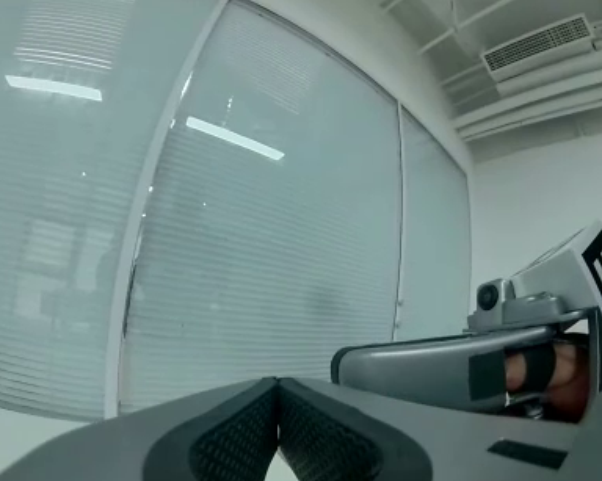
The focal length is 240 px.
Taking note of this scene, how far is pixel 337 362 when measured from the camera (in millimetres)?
101

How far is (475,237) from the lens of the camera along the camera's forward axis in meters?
1.705

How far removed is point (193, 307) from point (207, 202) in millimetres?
290

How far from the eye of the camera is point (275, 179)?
2.466 feet

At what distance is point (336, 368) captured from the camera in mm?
101

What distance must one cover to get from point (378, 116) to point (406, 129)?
0.881 feet

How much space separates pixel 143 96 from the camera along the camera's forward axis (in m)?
0.534

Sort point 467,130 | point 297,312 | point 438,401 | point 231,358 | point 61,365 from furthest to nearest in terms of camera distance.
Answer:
point 467,130, point 297,312, point 231,358, point 61,365, point 438,401

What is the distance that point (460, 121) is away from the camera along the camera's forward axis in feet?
5.841

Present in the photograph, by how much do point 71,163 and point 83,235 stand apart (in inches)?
7.39

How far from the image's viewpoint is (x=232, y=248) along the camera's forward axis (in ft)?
2.120

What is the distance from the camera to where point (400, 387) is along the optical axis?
85 mm

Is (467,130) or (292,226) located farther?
(467,130)

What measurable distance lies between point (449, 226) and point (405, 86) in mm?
960

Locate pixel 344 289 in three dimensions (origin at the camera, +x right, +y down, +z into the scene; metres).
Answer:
(0.161, 0.178, 0.861)

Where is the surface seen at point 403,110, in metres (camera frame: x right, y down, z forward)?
(0.630, -0.793, 1.328)

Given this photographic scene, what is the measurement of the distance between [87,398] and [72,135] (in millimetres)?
659

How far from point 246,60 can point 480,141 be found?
217.0 cm

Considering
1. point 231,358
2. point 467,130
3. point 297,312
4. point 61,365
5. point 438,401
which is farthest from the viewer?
point 467,130

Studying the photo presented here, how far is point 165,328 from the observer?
0.511m

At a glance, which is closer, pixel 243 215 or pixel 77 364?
pixel 77 364

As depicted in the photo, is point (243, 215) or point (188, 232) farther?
point (243, 215)

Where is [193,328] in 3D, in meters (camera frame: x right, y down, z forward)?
(-0.280, 0.229, 0.552)
